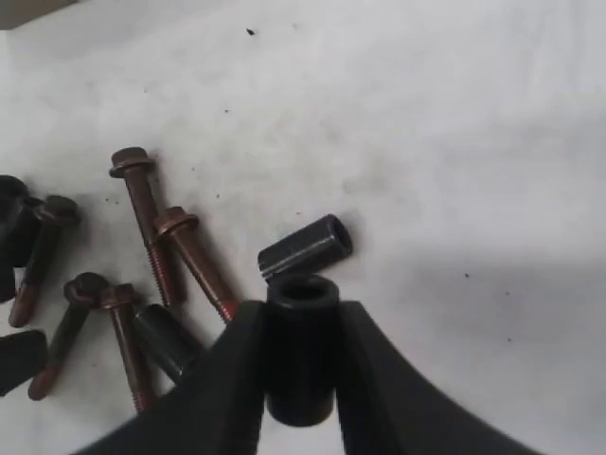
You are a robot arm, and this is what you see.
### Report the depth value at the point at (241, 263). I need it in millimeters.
Approximately 199 millimeters.

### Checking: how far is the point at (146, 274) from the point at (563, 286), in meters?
That's roughly 0.172 meters.

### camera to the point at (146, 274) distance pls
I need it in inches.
Its depth is about 8.6 inches.

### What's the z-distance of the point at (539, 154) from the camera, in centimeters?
Looks like 15.8 centimeters.

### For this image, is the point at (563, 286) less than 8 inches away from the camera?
Yes

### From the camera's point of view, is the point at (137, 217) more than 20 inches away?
No

